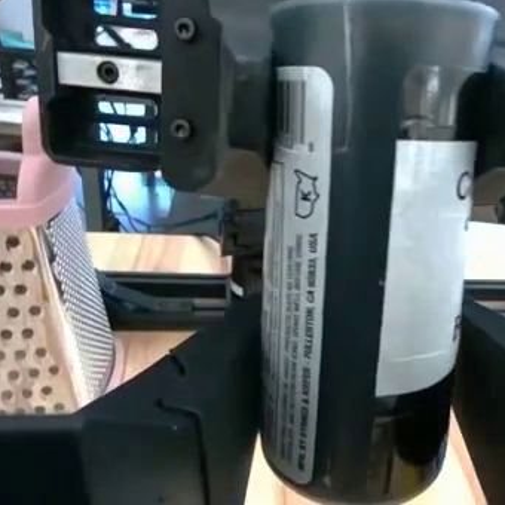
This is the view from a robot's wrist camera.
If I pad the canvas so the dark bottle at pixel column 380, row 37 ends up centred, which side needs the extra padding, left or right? Right.
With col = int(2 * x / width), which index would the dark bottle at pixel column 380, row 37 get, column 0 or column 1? Column 1.
